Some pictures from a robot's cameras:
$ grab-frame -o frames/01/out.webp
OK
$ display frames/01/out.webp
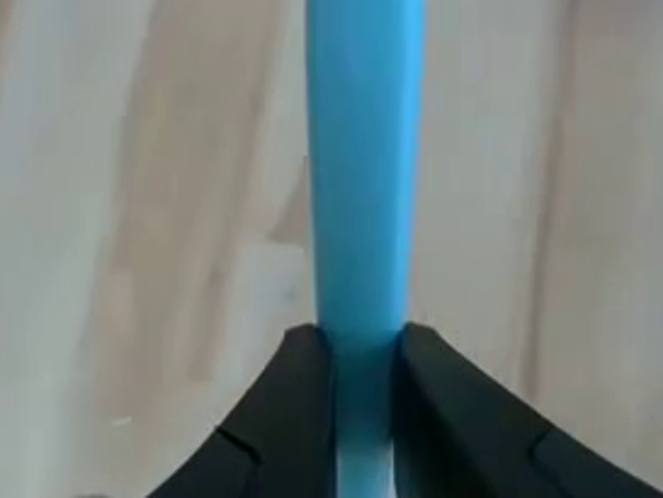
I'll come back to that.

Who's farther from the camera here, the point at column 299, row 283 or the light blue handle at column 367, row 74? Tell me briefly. Farther: the point at column 299, row 283
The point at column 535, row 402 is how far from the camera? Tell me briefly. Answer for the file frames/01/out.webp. 10.3 inches, roughly.
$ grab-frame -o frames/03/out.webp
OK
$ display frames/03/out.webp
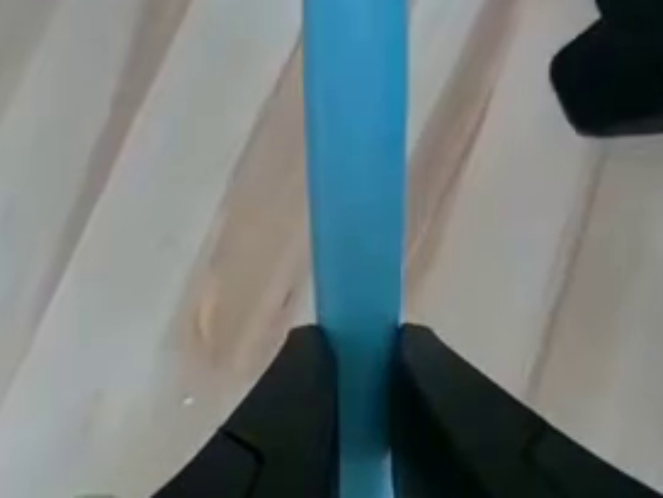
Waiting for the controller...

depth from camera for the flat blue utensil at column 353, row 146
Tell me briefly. 4.2 inches, roughly.
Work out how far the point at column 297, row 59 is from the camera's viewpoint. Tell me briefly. 12.9 inches, roughly.
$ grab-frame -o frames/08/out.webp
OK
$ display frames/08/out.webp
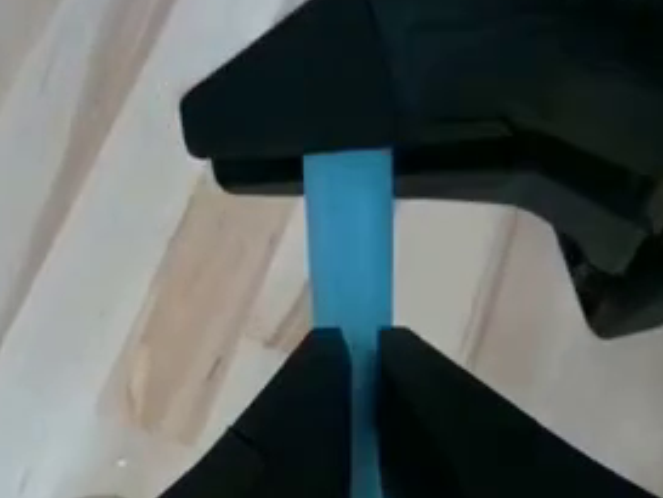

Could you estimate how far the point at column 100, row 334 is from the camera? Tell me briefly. 12.4 inches or so.
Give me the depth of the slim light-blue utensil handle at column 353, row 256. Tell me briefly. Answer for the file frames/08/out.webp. Approximately 4.1 inches.
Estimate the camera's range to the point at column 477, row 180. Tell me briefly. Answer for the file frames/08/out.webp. Approximately 5.5 inches.
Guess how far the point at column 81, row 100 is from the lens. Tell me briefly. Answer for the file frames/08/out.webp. Looks like 13.3 inches.
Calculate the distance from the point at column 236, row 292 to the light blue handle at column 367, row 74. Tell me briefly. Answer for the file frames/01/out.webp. Around 6.2 inches, point to point.
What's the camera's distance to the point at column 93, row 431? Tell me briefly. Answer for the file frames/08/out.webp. About 12.1 inches from the camera.
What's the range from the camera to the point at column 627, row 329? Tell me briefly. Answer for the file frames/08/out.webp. Roughly 7.4 inches from the viewpoint.
